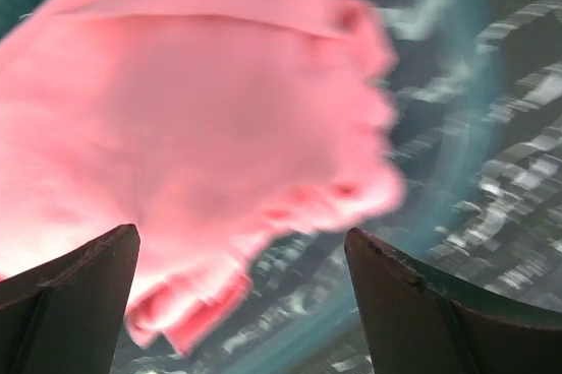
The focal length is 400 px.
Check whether the pink cloth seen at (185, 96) sits less than 4 inches away from the jaw tips. Format: JSON

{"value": true}

